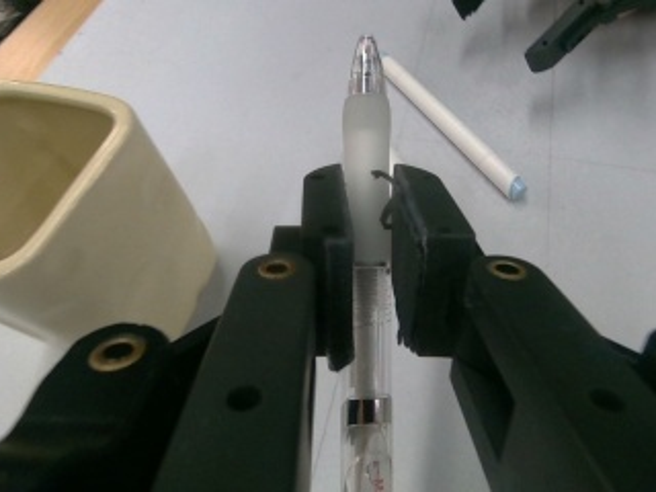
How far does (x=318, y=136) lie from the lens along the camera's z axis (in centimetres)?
29.2

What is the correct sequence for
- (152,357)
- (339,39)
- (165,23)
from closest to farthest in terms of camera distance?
(152,357)
(339,39)
(165,23)

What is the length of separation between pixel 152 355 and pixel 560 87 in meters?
0.316

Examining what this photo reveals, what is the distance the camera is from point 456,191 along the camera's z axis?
0.258 m

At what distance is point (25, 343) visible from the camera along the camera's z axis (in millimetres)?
241

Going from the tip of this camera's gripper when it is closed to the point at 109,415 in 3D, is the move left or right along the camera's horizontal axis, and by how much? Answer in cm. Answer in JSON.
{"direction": "left", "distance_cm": 3.3}

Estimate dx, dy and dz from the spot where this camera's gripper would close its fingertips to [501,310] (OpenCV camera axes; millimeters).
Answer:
(20, 15, -38)

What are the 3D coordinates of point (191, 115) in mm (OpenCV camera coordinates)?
(-96, -92, 316)

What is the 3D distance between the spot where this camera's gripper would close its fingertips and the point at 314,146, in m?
0.191

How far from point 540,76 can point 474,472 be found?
0.255 m

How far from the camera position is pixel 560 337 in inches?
2.50

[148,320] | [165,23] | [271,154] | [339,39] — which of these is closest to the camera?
[148,320]

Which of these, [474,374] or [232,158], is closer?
[474,374]

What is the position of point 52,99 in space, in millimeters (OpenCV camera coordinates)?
(-106, -56, 171)

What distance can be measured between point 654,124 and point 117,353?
32.2cm

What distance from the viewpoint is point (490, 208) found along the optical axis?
0.249m

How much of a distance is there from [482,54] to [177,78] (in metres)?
0.228

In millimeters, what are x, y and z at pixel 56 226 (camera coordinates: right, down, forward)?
(-84, -6, 139)

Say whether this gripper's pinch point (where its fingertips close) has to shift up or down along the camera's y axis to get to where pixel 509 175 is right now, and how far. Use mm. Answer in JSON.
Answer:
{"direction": "up", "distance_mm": 35}

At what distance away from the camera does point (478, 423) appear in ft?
0.253

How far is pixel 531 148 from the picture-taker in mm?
268

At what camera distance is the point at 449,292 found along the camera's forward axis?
0.284 feet

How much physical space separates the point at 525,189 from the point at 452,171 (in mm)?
43

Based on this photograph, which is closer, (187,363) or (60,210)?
(187,363)

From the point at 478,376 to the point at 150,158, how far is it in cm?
14.5

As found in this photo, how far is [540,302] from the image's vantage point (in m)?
0.071
